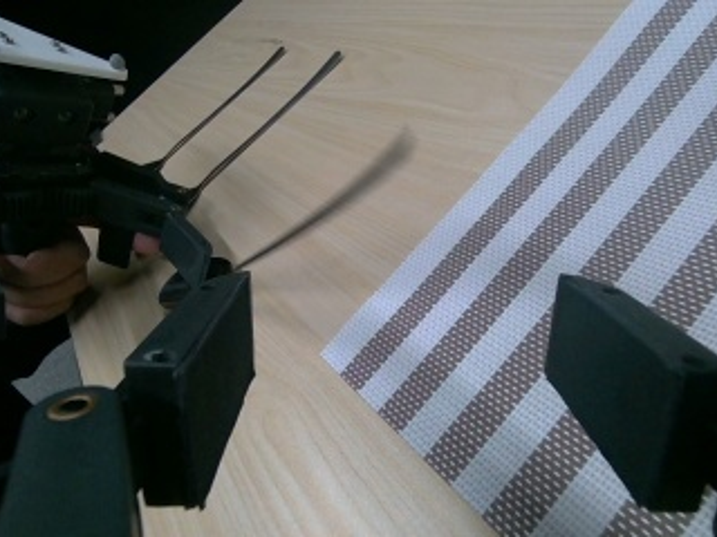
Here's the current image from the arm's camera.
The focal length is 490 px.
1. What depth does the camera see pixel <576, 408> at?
~8.9 cm
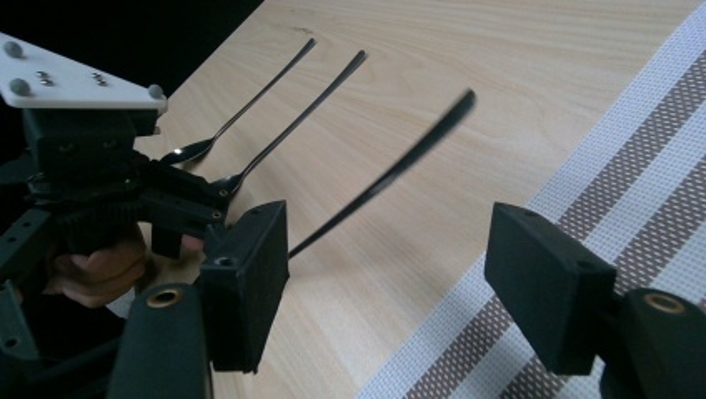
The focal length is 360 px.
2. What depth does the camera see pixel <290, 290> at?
~19.2 cm
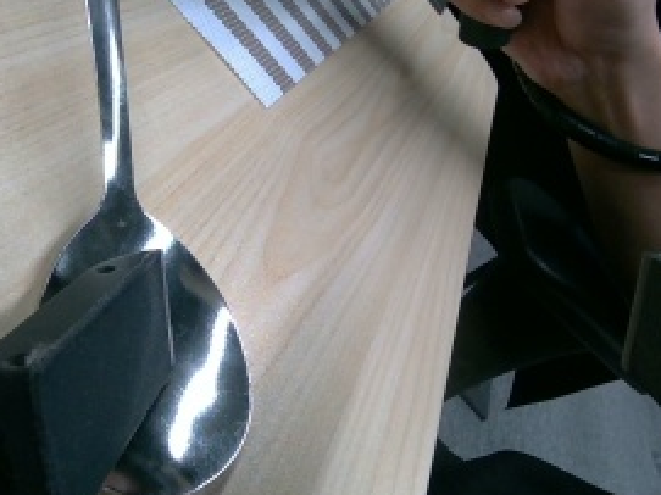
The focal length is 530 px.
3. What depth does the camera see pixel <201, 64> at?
~15.4 cm
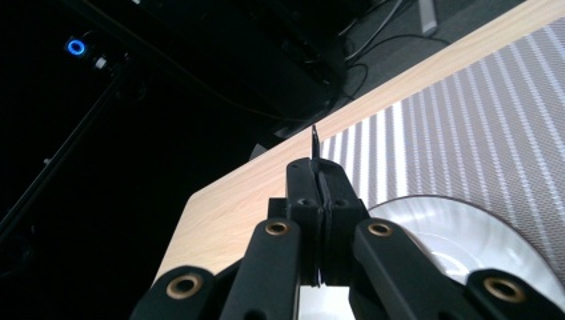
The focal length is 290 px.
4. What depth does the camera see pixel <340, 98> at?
~170.4 cm
